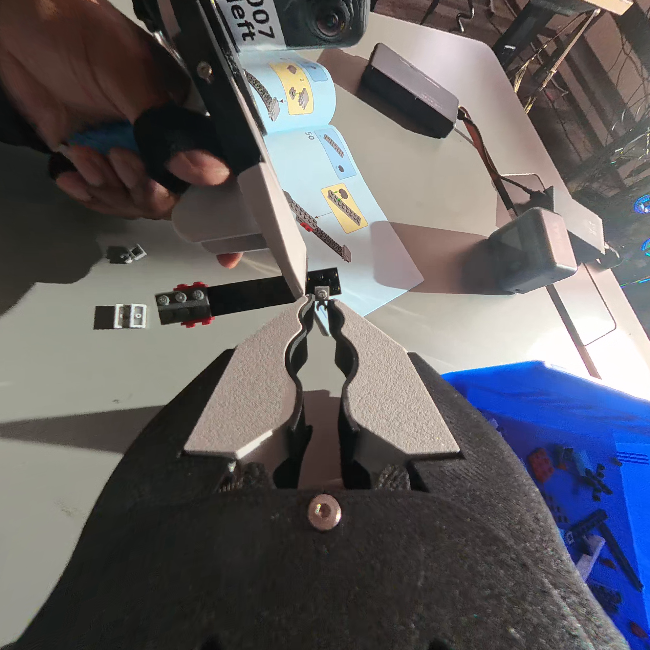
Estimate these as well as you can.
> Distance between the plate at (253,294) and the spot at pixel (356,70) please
about 14.0 in
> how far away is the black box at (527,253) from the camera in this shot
about 11.2 in
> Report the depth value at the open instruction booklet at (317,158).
about 10.7 in
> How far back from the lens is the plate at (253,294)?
about 6.0 in
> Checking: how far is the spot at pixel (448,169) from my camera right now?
about 13.7 in
